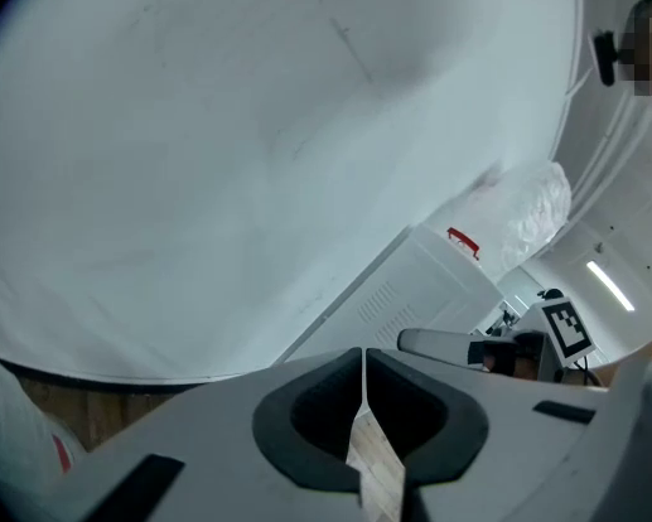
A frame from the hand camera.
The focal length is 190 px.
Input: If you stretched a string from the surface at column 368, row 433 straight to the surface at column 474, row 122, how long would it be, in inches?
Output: 51.7
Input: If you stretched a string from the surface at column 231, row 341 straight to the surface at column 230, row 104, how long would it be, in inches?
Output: 18.7
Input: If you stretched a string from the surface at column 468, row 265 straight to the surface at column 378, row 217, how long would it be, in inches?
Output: 9.0
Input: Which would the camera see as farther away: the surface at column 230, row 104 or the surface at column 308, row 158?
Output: surface at column 308, row 158
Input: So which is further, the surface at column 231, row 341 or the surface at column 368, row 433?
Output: surface at column 368, row 433
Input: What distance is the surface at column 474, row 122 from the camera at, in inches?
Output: 11.9
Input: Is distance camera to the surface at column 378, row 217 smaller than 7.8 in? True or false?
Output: False.
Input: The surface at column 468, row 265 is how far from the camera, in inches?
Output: 13.6
